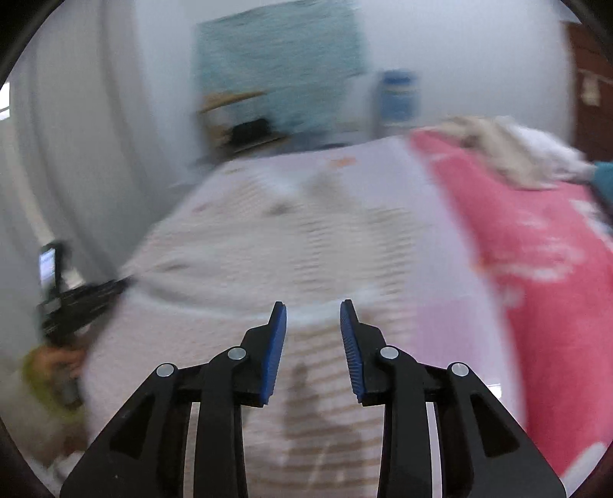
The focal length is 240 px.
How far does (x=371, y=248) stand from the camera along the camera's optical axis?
0.248 meters

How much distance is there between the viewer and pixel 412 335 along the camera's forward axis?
181 mm

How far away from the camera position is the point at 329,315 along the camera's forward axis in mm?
183

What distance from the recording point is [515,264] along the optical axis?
19.7 centimetres

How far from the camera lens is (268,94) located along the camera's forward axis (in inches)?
58.27

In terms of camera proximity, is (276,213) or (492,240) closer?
(492,240)

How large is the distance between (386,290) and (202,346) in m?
0.170

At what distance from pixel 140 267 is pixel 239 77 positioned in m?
1.772

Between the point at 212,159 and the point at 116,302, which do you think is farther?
the point at 212,159

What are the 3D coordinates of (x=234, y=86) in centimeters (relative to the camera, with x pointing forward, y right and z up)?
(141.8, -61.1, 127.4)

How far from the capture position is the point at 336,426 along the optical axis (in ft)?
0.378

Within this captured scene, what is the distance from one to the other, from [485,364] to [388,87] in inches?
65.85

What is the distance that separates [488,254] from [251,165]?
60.8cm

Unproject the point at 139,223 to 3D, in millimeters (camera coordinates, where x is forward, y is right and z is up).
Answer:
(1240, -1153, 182)

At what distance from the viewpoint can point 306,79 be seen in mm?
1399

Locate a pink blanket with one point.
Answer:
(544, 268)

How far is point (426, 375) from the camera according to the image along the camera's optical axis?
2.59 inches

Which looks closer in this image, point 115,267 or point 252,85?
point 115,267
